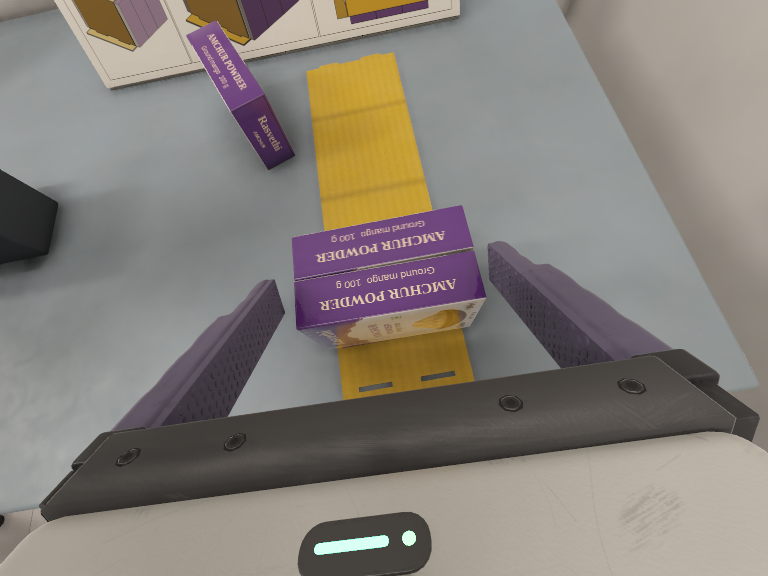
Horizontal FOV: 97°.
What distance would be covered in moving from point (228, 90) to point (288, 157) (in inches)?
2.98

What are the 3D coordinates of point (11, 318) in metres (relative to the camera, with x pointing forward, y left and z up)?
(0.315, 0.346, -0.028)

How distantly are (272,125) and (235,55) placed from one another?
0.065 m

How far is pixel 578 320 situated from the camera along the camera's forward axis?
0.367 feet

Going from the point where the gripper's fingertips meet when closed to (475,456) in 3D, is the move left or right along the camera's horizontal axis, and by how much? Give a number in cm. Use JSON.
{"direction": "right", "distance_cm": 1.7}

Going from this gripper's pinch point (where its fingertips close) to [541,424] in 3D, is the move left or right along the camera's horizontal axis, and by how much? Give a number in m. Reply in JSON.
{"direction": "right", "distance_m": 0.030}

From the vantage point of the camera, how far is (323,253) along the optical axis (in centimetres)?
21.9

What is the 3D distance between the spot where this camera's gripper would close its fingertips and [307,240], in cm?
5.8

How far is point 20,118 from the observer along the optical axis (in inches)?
16.09

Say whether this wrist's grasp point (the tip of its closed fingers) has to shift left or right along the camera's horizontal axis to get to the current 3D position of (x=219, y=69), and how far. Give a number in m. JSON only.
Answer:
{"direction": "left", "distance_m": 0.140}

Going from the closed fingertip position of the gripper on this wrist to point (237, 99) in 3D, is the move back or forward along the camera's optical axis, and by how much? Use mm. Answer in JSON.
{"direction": "forward", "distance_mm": 69}

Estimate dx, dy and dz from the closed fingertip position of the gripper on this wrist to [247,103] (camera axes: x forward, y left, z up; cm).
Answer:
(6.8, 11.0, 14.5)

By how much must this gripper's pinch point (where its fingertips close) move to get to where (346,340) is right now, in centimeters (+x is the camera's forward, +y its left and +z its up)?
(4.2, 2.7, -4.4)

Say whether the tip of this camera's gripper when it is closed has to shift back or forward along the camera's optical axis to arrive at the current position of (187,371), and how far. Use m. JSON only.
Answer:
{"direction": "back", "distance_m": 0.086}

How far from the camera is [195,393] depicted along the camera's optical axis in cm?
11.6

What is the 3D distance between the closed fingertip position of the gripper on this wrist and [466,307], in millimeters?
55

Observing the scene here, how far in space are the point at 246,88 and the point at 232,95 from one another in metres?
0.013

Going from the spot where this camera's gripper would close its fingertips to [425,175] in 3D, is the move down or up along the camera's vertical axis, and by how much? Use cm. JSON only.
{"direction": "up", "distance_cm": 10.1}

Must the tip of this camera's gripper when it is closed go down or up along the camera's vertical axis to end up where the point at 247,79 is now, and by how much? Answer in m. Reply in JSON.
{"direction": "up", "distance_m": 0.169}

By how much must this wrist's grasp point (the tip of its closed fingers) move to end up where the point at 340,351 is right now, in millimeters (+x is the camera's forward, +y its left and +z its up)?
(63, 34, -56)
